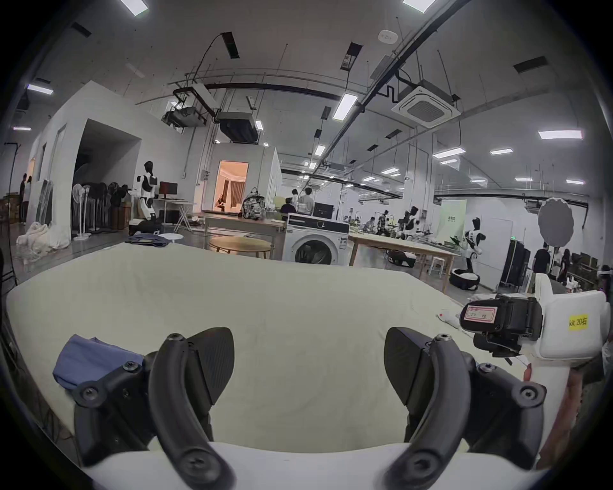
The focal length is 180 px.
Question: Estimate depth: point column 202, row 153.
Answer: ~5.03 m

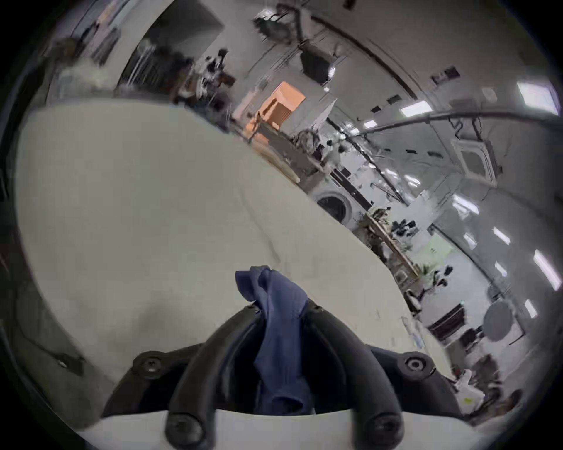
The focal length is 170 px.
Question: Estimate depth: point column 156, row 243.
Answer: ~0.21 m

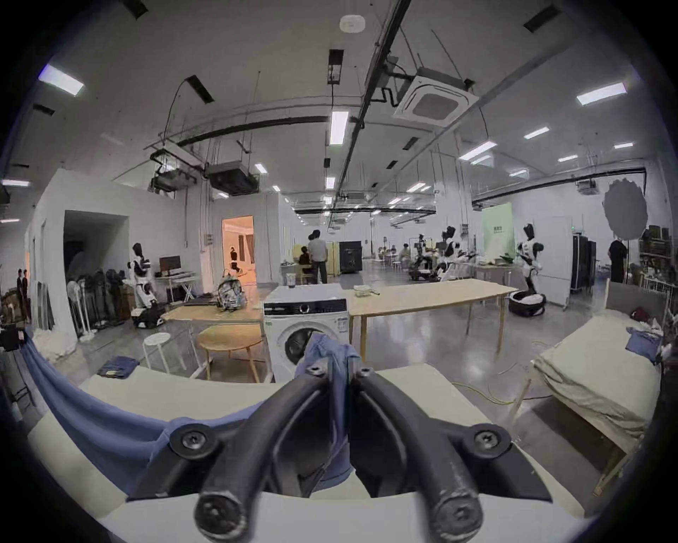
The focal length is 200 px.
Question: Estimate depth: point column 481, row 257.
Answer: ~4.19 m

